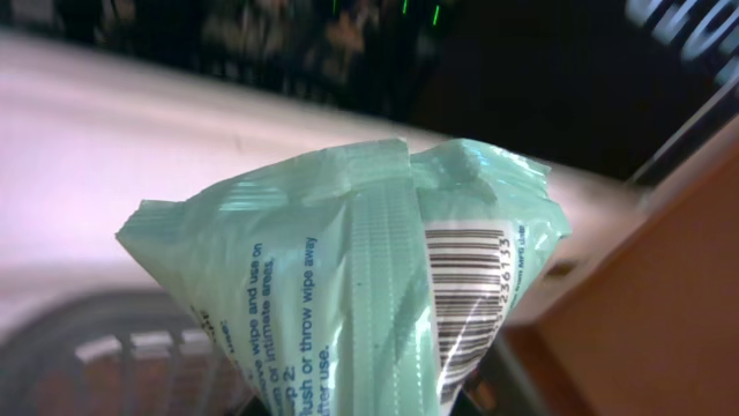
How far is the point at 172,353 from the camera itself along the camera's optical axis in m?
0.327

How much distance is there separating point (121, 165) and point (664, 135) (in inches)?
31.78

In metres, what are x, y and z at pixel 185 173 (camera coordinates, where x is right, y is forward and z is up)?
(-0.172, 0.346, 0.032)

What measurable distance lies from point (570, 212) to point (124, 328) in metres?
0.635

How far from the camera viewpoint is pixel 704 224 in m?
0.675

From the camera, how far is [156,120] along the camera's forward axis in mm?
314

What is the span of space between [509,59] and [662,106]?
0.318 m

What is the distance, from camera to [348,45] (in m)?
0.423

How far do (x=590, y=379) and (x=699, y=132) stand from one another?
0.549 m

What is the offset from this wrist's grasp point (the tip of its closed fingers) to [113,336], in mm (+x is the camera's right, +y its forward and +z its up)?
(-198, 193, -66)

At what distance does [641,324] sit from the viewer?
751mm

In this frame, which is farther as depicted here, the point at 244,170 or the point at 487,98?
the point at 487,98

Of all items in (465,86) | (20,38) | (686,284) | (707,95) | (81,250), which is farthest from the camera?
(686,284)

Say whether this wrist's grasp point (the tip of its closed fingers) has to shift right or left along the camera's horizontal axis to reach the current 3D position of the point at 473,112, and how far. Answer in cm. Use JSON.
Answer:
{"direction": "right", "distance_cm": 14.3}

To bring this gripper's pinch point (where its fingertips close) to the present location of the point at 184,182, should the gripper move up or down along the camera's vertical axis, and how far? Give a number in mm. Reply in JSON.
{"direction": "up", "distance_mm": 59}

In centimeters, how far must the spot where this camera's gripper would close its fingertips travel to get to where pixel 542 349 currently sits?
95.7

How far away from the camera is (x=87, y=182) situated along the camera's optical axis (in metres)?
0.321

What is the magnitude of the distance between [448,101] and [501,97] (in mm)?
76

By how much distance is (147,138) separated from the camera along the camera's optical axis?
31.6cm

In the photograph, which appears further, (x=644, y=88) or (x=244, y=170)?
(x=644, y=88)

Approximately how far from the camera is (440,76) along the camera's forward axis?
466mm

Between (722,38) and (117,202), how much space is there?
777 mm

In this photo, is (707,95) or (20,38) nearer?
(20,38)

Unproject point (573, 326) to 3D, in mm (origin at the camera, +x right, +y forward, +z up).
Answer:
(475, 870, -275)

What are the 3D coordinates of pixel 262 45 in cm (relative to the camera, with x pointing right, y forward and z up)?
(-11.6, 40.2, 17.6)

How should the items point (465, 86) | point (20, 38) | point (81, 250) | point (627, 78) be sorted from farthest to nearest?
point (627, 78) > point (465, 86) > point (81, 250) > point (20, 38)

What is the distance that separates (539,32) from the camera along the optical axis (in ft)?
1.473
